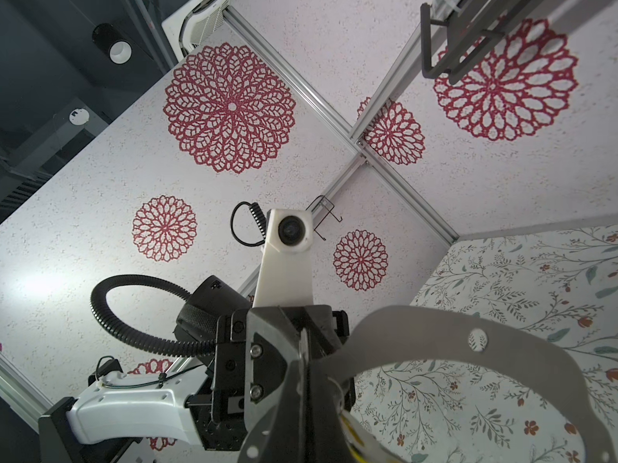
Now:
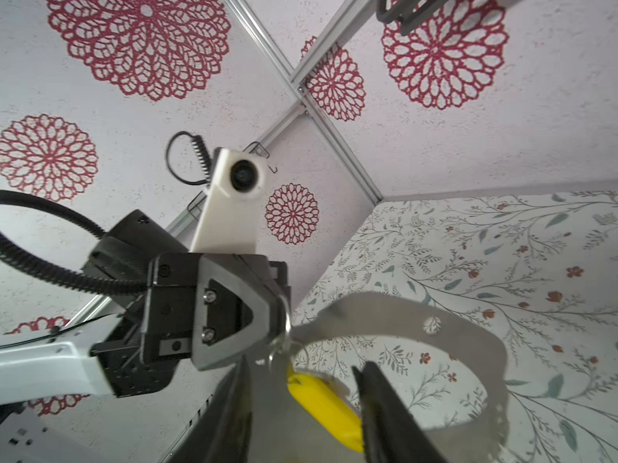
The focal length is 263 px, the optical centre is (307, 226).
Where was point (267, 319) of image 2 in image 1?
moved
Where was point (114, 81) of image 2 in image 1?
[209, 163]
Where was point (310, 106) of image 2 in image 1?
[370, 156]
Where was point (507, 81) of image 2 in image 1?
[587, 101]
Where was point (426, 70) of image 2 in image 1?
[486, 106]
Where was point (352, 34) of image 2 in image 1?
[404, 89]
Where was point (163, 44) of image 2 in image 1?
[244, 128]
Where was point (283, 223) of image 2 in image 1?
[352, 270]
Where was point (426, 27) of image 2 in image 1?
[479, 68]
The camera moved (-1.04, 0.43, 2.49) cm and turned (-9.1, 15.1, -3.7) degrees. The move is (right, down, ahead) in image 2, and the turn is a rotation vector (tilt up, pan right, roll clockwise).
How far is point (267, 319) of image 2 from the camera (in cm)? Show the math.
Same point in image 1: it moved, so can't triangulate
Depth by eye ≈ 11.9 cm
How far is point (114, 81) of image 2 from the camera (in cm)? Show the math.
Same point in image 1: (209, 163)
Lens distortion: small, but non-square pixels can throw off triangulation
Depth by eye ≈ 59.5 cm
